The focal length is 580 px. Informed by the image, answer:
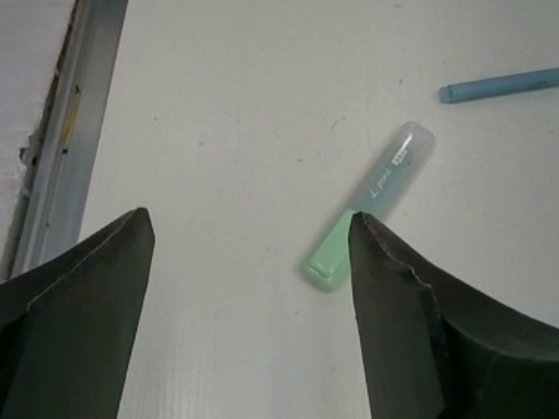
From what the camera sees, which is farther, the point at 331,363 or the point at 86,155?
the point at 86,155

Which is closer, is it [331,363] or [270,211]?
[331,363]

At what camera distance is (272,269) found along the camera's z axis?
33.6 cm

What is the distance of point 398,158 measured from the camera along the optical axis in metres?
0.347

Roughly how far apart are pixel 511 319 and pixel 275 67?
0.331 metres

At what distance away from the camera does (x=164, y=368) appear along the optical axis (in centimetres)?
31.7

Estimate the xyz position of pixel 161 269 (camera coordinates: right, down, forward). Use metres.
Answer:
(-0.069, 0.034, 0.340)

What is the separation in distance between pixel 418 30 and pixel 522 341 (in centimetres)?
36.3

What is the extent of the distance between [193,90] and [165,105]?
22mm

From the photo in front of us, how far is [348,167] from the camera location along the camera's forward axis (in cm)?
35.9

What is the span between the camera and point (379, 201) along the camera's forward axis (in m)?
0.339

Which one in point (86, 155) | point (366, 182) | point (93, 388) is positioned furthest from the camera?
point (86, 155)

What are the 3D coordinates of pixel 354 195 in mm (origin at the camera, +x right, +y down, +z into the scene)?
(45, -9, 348)

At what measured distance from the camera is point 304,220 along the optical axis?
0.347 meters

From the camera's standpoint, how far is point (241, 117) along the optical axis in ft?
1.244

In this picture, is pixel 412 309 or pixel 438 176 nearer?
pixel 412 309

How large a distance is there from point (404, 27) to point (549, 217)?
0.533ft

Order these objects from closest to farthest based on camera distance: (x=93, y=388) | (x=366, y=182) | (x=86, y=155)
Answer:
(x=93, y=388)
(x=366, y=182)
(x=86, y=155)

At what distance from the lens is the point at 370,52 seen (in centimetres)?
39.4

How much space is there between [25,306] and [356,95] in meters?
0.320

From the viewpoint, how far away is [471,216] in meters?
0.342

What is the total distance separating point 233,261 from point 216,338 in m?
0.044

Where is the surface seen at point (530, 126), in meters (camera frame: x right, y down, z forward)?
(0.159, -0.053, 0.363)
